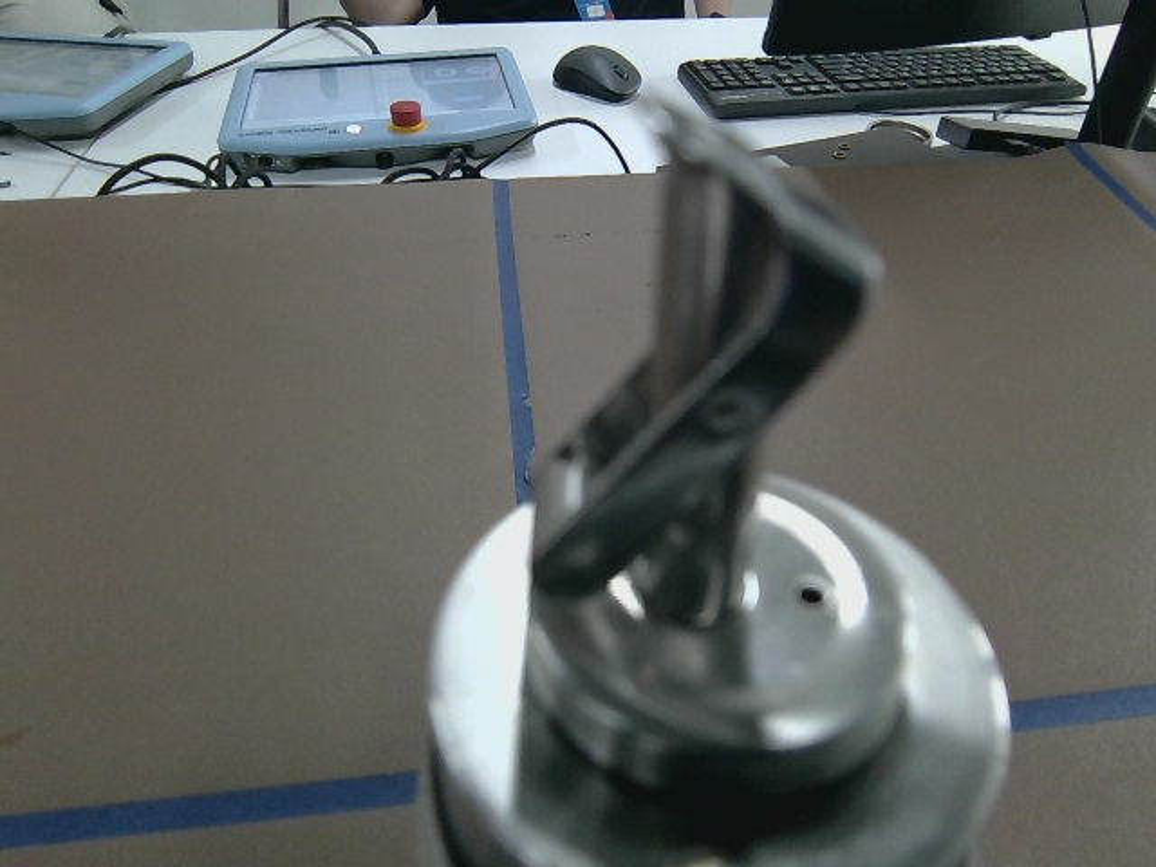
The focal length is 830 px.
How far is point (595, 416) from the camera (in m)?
0.145
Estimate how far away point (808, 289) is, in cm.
10.9
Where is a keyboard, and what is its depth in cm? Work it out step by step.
Pixel: (941, 76)
Opposite edges: (689, 90), (1061, 71)
Span in pixels = sqrt((1061 - 689)**2 + (90 - 71)**2) = 372 px
Actual span ~ 43.8 cm
Depth = focal length * actual span / span in pixels = 830 * 43.8 / 372 = 97.7 cm
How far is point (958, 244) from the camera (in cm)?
49.4
